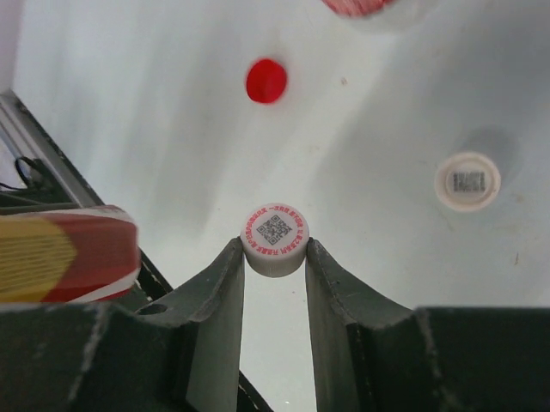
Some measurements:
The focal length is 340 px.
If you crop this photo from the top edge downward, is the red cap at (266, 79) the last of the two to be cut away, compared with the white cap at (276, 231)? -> no
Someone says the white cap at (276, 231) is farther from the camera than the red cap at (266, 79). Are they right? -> no
